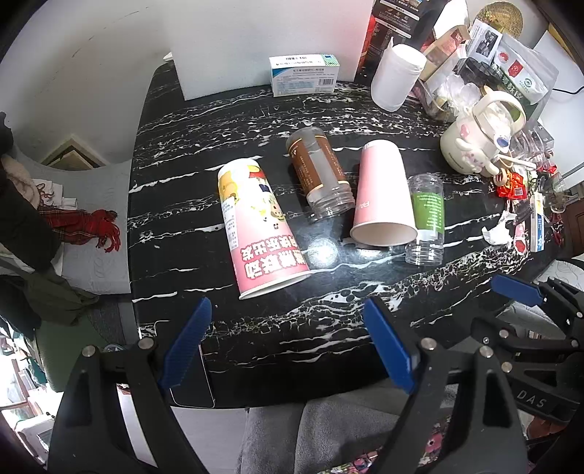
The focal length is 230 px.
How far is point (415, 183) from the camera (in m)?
0.29
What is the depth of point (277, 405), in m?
0.26
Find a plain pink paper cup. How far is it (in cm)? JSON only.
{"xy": [383, 193], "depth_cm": 24.8}
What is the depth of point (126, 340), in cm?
90.7
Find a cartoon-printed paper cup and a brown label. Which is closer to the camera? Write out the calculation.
Cartoon-printed paper cup: pixel (256, 226), depth ≈ 23.5 cm
Brown label: pixel (308, 165), depth ≈ 27.6 cm
Depths: 23.5 < 27.6
Closer: cartoon-printed paper cup
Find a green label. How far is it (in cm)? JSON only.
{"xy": [427, 219], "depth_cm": 26.2}
